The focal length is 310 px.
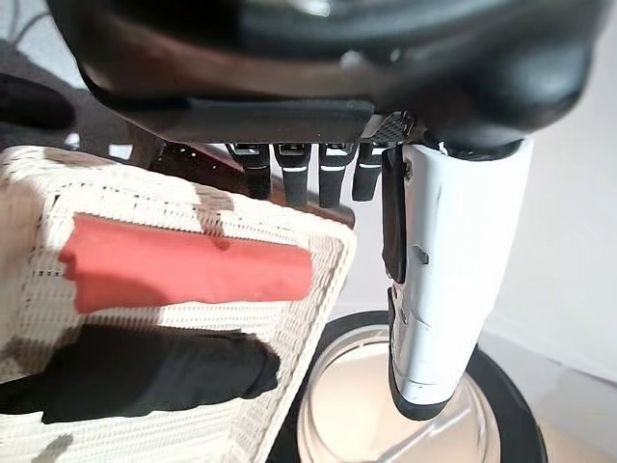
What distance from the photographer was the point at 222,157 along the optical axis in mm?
299

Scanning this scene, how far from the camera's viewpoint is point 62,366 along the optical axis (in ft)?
0.829

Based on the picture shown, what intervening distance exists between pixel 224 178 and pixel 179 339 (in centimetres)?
16.5

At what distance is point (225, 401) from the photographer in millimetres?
366

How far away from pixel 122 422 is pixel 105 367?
0.326 ft

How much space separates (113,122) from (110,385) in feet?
1.434

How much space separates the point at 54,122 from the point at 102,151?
7.2 centimetres

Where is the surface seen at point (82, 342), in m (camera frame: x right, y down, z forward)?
(-0.198, 0.097, 0.262)

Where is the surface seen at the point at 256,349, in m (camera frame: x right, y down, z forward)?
(-0.073, 0.146, 0.373)

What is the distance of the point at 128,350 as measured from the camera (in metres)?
0.278

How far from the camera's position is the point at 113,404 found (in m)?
0.272

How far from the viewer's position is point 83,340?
0.864 ft

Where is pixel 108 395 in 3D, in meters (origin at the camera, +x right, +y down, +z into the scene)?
(-0.180, 0.145, 0.267)

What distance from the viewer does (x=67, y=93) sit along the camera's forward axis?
478mm

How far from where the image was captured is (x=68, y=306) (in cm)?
25.8

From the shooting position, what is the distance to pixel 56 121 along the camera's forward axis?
474 mm
